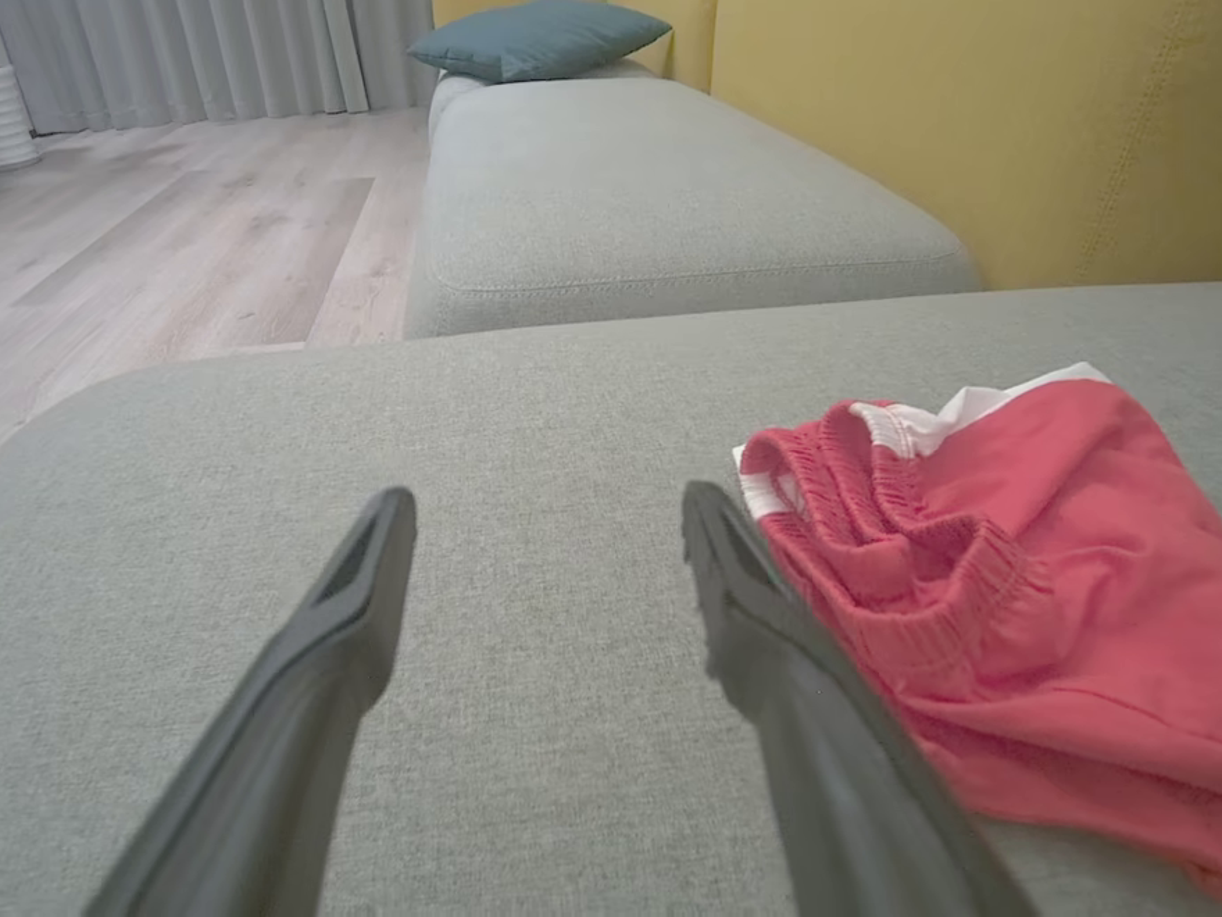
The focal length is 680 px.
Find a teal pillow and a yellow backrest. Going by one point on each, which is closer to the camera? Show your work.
Teal pillow: pixel (542, 39), depth: about 151.2 cm
Yellow backrest: pixel (1129, 88), depth: about 52.8 cm
Compare the depths: 52.8 < 151.2
Answer: yellow backrest
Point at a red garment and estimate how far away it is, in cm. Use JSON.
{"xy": [1024, 574], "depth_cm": 18.5}
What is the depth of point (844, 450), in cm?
24.7
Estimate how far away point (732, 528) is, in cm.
9.4
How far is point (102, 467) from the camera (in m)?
0.344
